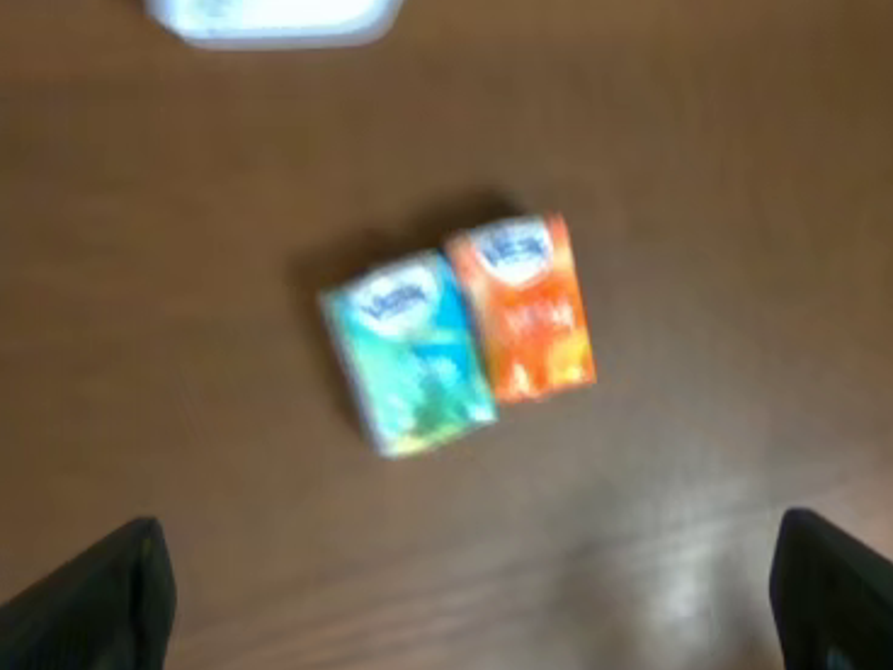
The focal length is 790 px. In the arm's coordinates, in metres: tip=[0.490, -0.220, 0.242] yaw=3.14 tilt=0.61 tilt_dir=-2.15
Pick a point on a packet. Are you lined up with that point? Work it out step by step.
Packet: pixel (396, 321)
Going straight down, the gripper lands at: (257, 382)
Offset right in the picture ≈ 0.052 m
Offset up in the picture ≈ 0.026 m
Picture right, in the arm's axes = (cos(yaw), sin(yaw)) = (cos(3.14), sin(3.14)) = (-1.000, 0.002)
Picture up, in the arm's axes = (-sin(yaw), cos(yaw)) = (-0.002, -1.000)
Move = offset right × picture right + offset up × picture up = 0.052 × (-1.000, 0.002) + 0.026 × (-0.002, -1.000) = (-0.052, -0.026) m
Target = tip + move = (0.490, -0.220) + (-0.052, -0.026) = (0.438, -0.246) m
Distance to move = √((-0.052)² + (-0.026)²) = 0.058 m
Lined up (within 0.02 m)? 0.058 ≥ 0.02, so no
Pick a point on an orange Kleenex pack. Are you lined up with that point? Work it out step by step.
Orange Kleenex pack: pixel (510, 256)
Going straight down, the gripper lands at: (257, 382)
Offset right in the picture ≈ 0.102 m
Offset up in the picture ≈ 0.054 m
Picture right, in the arm's axes = (cos(yaw), sin(yaw)) = (cos(3.14), sin(3.14)) = (-1.000, 0.002)
Picture up, in the arm's axes = (-sin(yaw), cos(yaw)) = (-0.002, -1.000)
Move = offset right × picture right + offset up × picture up = 0.102 × (-1.000, 0.002) + 0.054 × (-0.002, -1.000) = (-0.102, -0.054) m
Target = tip + move = (0.490, -0.220) + (-0.102, -0.054) = (0.388, -0.274) m
Distance to move = √((-0.102)² + (-0.054)²) = 0.115 m
Lined up (within 0.02 m)? 0.115 ≥ 0.02, so no
